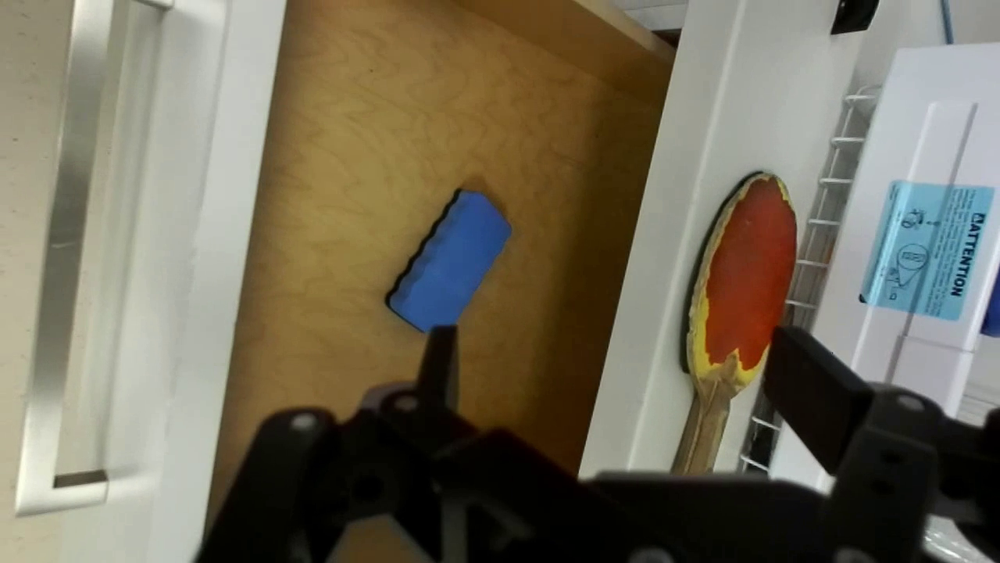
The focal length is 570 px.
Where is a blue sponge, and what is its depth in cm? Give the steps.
Pixel: (451, 262)
Opposite edges: (411, 324), (492, 202)
Apparent size = sqrt((492 - 411)**2 + (324 - 202)**2) = 146 px
True size ~ 11.0 cm
Depth = focal length * true size / apparent size = 570 * 11.0 / 146 = 42.9 cm
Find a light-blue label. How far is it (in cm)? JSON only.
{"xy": [926, 250], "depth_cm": 41.6}
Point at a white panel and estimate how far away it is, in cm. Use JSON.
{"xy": [873, 332], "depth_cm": 43.2}
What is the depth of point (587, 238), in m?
0.56
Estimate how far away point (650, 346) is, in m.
0.37
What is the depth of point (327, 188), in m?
0.37
